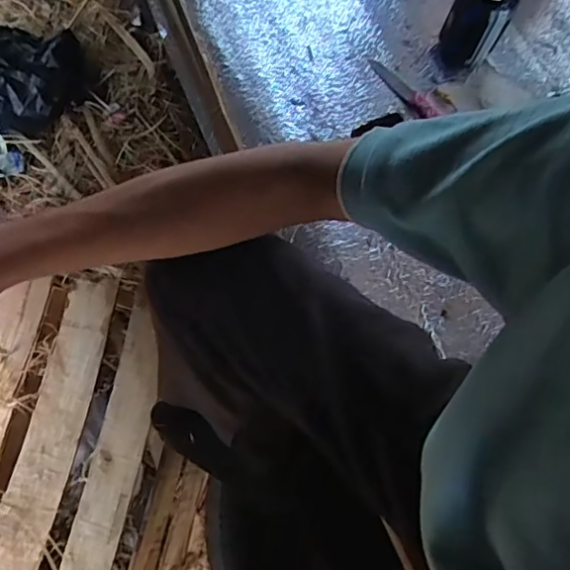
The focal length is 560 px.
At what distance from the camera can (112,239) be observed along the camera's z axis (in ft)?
1.292

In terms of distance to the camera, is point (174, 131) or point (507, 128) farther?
point (174, 131)

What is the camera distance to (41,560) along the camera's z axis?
0.804 meters

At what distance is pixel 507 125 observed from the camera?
11.07 inches

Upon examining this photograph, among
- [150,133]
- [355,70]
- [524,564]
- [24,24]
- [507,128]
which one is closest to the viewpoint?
[507,128]

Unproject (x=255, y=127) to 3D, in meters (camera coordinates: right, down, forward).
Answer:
(-0.042, -0.223, 0.780)

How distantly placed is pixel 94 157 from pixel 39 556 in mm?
927

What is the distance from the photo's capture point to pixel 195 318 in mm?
442

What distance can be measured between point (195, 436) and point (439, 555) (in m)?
0.390

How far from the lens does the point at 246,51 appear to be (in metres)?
0.830

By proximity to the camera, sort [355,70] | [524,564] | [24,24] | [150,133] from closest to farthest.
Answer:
1. [524,564]
2. [355,70]
3. [150,133]
4. [24,24]

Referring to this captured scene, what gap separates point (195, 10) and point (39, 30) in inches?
34.00

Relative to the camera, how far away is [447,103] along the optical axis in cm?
79.3

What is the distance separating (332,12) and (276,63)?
0.134m

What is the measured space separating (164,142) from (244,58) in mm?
594

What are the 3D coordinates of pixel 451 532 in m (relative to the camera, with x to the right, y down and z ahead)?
(0.121, 0.180, 0.416)

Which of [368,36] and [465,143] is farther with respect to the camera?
[368,36]

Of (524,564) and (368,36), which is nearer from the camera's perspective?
(524,564)

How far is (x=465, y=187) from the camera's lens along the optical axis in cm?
29.4

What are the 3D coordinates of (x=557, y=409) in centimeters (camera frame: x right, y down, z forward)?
(14.7, 6.7, 31.0)

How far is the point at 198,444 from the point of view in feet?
2.436

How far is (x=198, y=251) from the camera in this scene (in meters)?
0.412

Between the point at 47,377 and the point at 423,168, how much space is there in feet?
2.452
